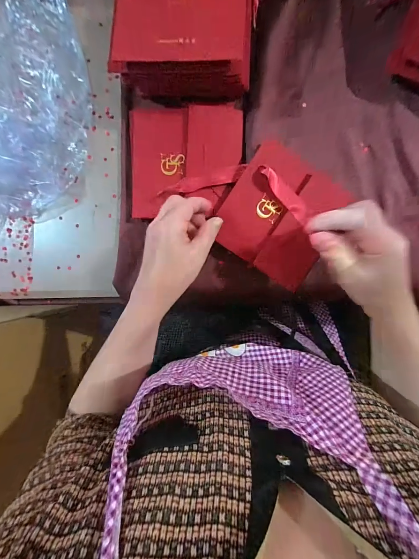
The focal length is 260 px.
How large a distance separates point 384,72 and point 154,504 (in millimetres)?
497

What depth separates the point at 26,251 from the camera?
37.3 centimetres

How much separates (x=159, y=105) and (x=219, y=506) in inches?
16.26

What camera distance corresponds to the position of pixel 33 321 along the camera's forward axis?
1.468ft

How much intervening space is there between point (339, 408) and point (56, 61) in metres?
0.534

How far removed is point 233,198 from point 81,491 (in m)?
0.313

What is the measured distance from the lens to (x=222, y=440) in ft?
0.661

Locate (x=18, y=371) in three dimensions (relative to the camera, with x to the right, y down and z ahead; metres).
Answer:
(-0.304, 0.147, 0.421)

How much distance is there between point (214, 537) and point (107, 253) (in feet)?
1.039

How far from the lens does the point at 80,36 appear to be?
359 mm

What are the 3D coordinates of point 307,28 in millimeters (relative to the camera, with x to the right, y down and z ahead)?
(125, -320, 337)

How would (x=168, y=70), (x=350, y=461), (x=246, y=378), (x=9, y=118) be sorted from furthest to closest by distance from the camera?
(x=9, y=118) > (x=168, y=70) > (x=246, y=378) > (x=350, y=461)

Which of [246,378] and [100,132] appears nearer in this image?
[246,378]

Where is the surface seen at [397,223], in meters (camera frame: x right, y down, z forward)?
(0.239, -0.071, 0.337)

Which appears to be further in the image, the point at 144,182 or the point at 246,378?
the point at 144,182

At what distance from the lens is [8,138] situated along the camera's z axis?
0.344 m

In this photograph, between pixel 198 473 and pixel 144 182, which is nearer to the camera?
pixel 198 473

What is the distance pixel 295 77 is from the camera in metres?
0.340

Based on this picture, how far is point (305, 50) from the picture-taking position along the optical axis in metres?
0.338

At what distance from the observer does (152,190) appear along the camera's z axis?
0.340 m

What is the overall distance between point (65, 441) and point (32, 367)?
24.5 centimetres

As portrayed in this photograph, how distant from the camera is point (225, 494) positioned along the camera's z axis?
167mm

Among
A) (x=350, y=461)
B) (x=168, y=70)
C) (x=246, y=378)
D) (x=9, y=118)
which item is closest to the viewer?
(x=350, y=461)
